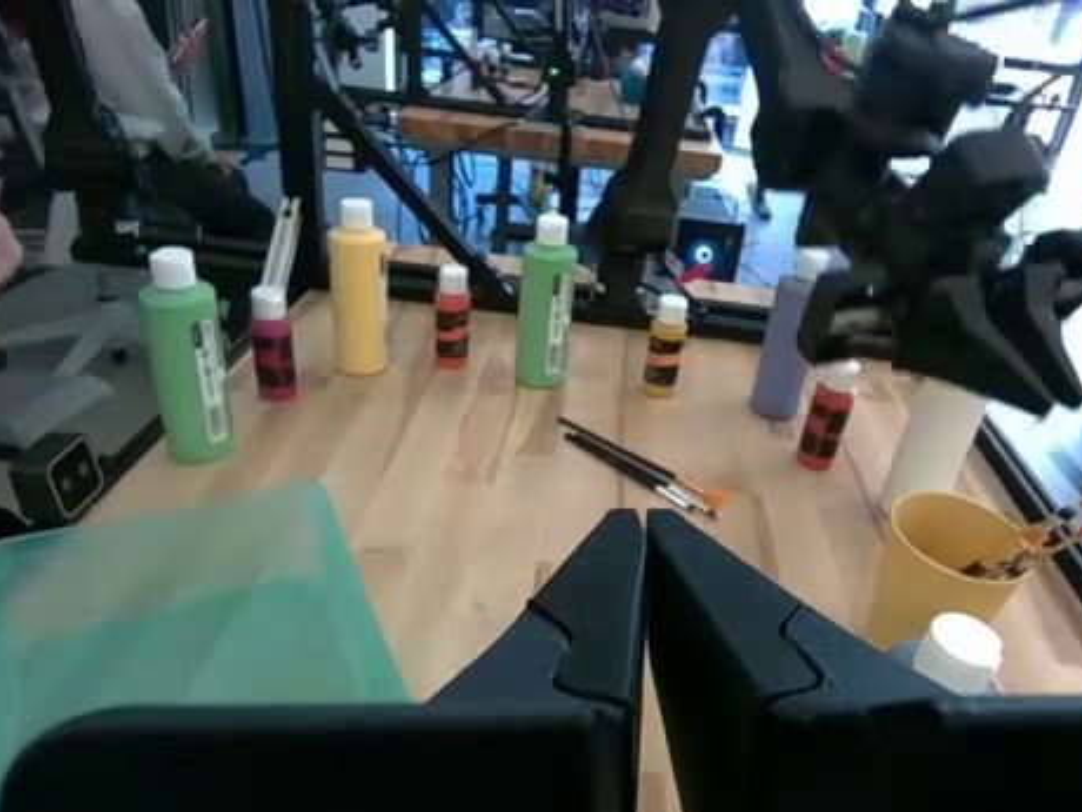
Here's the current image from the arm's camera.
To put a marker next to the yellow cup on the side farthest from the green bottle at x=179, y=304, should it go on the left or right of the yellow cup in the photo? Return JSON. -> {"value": "right"}
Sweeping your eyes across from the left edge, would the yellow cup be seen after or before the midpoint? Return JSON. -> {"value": "after"}
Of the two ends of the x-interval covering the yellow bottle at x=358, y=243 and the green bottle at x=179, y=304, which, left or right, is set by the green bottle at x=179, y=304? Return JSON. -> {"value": "left"}
